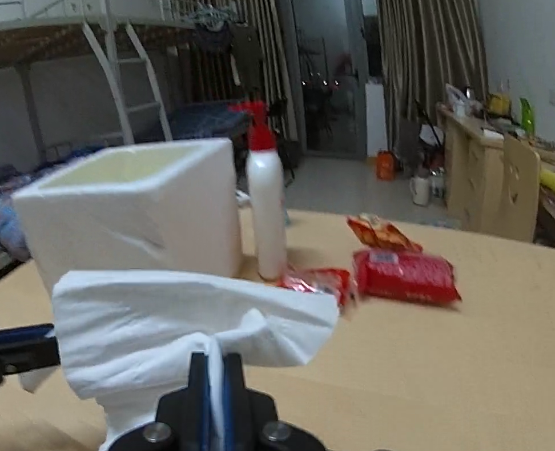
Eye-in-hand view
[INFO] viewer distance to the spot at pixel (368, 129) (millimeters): 3490
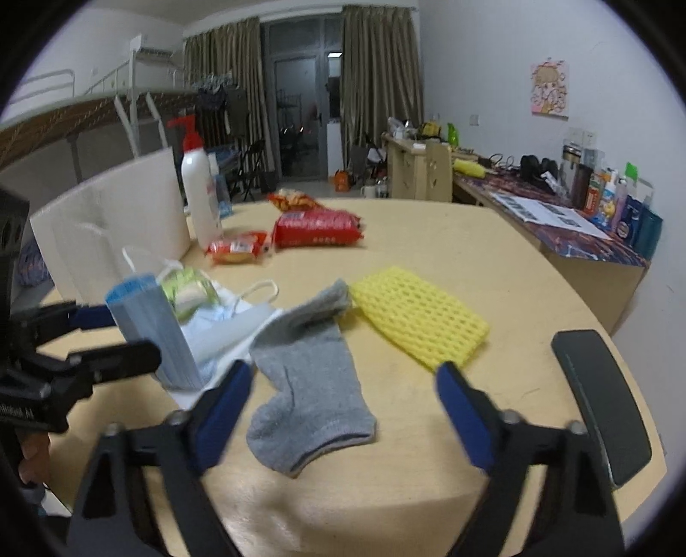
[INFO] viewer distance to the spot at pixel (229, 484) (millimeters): 111
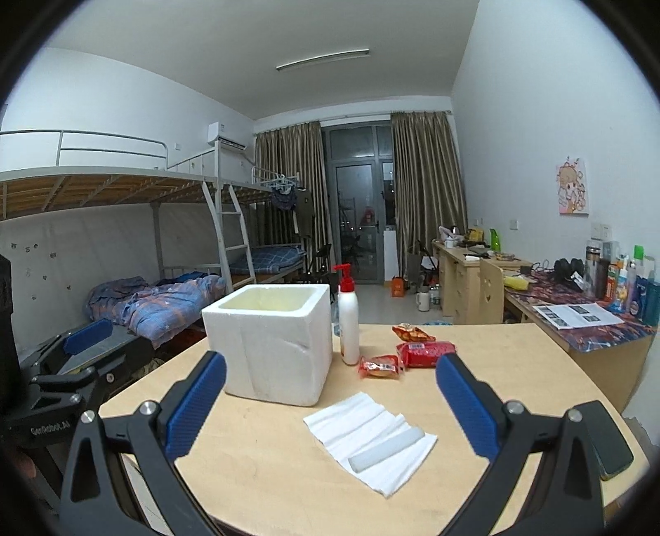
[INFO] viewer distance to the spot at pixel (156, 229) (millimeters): 2183
